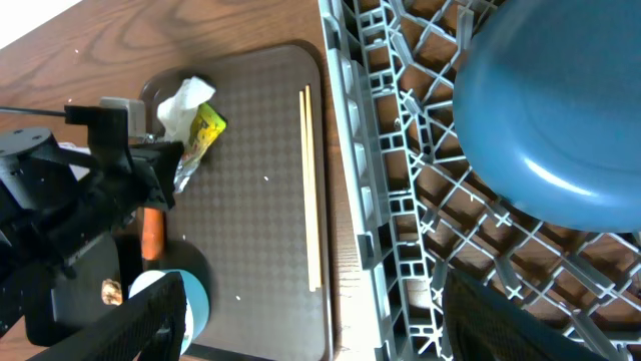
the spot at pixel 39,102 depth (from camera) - 616 mm
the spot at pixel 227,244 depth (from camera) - 444 mm
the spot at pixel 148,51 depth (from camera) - 500 mm
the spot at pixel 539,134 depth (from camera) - 208 mm
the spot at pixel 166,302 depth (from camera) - 91 mm
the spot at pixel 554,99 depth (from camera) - 204 mm
